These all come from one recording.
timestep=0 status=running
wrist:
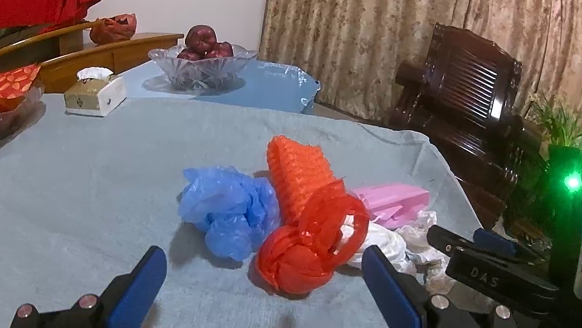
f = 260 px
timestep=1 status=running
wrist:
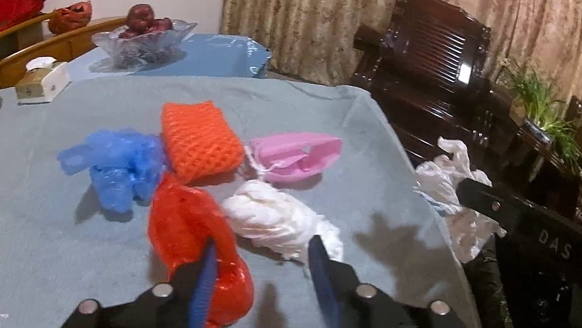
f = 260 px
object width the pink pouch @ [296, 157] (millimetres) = 46
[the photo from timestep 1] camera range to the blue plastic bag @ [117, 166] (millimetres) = 175
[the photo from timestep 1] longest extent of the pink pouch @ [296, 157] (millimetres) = 81
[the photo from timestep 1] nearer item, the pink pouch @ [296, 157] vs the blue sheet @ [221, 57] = pink pouch
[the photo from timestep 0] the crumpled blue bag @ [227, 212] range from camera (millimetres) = 181
